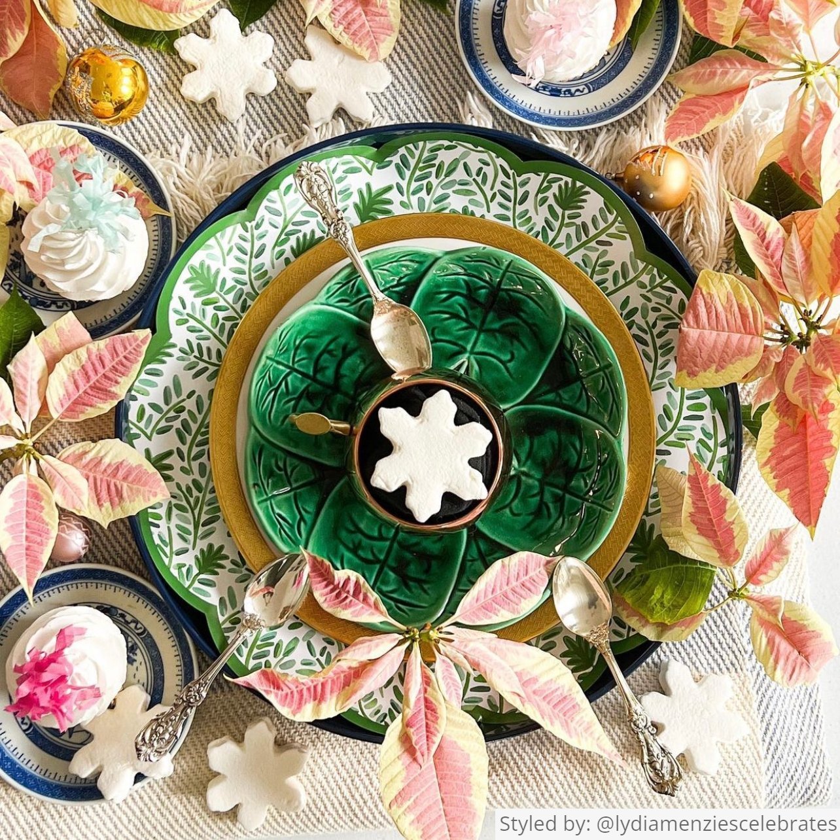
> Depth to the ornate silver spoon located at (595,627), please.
That's 77.7 cm.
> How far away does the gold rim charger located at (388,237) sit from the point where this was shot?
Looks like 79.0 cm.
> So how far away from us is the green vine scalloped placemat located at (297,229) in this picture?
I'd estimate 79.5 cm.
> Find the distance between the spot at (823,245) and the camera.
I'd estimate 74.1 cm.
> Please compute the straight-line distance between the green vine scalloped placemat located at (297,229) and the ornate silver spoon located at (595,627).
About 30.6 cm.
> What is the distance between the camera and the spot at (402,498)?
It's roughly 73.1 cm from the lens.
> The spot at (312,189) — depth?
It's about 77.1 cm away.
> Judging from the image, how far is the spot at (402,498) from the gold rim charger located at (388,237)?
Best guess: 16.9 cm.
